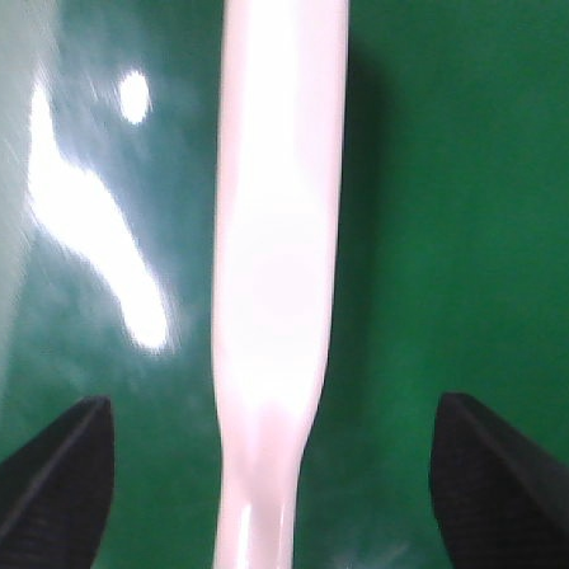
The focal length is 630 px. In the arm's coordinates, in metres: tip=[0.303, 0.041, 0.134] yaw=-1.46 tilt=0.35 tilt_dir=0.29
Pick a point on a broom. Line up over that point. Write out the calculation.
Broom: at (273, 292)
Going straight down, the gripper lands at: (284, 375)
Error right in the image: about -0.004 m
Error up in the image: about 0.026 m
Image right, in the arm's axes = (cos(yaw), sin(yaw)) = (cos(-1.46), sin(-1.46)) = (0.111, -0.994)
Image up, in the arm's axes = (-sin(yaw), cos(yaw)) = (0.994, 0.111)
Move = error right * image right + error up * image up = -0.004 * (0.111, -0.994) + 0.026 * (0.994, 0.111) = (0.025, 0.007) m
Goal = tip + move = (0.303, 0.041) + (0.025, 0.007) = (0.328, 0.048) m
Distance to move = sqrt(0.025^2 + 0.007^2) = 0.026 m
Lined up before the move (within 0.02 m)? 0.026 >= 0.02, so no
